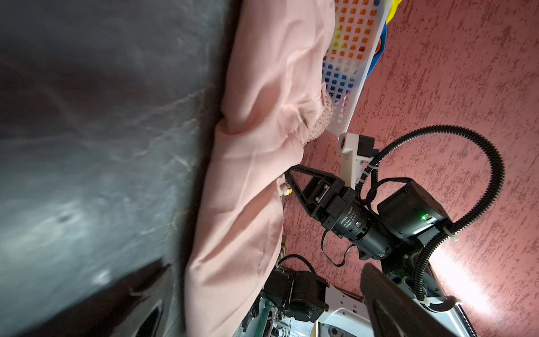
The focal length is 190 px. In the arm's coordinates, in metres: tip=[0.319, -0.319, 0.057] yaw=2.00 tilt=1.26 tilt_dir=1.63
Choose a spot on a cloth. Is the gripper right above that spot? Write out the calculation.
Cloth: pixel (256, 146)
Spot straight below the gripper: (200, 250)
Gap right in the picture ≈ 0.051 m
Gap up in the picture ≈ 0.032 m
Picture right, in the arm's axes = (cos(yaw), sin(yaw)) = (cos(2.00), sin(2.00)) = (-0.416, 0.909)
Picture up, in the arm's axes = (-sin(yaw), cos(yaw)) = (-0.909, -0.416)
Move = gap right * picture right + gap up * picture up = 0.051 * (-0.416, 0.909) + 0.032 * (-0.909, -0.416) = (-0.050, 0.033) m
Goal = tip + move = (0.319, -0.319) + (-0.050, 0.033) = (0.269, -0.286) m
Distance to move = sqrt((-0.050)^2 + 0.033^2) = 0.060 m
Lined up (within 0.02 m)? 0.060 >= 0.02, so no
